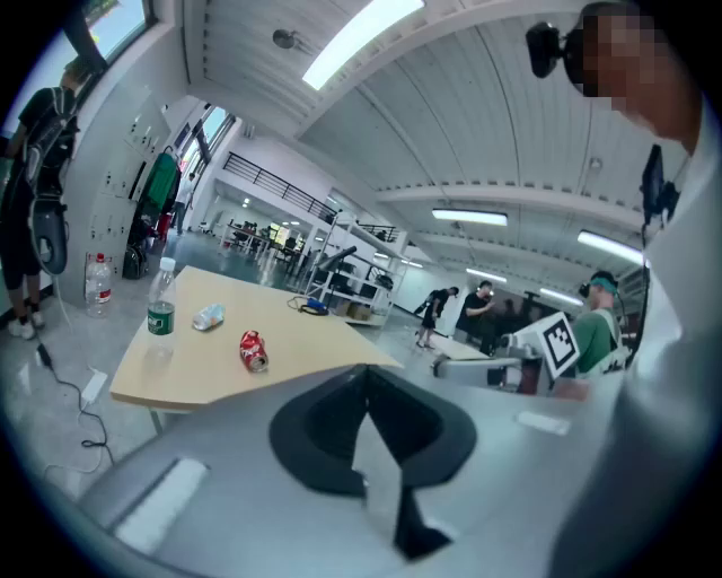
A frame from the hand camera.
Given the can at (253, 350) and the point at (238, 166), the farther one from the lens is the point at (238, 166).
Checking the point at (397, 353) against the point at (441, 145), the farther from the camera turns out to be the point at (397, 353).
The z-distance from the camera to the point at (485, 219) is 6 ft.
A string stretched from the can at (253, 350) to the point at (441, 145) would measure 8 ft.
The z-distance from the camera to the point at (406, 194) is 9 ft.
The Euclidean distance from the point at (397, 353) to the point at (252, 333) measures 9 ft.
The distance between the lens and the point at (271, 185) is 15 ft.
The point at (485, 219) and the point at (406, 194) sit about 4 ft from each other.
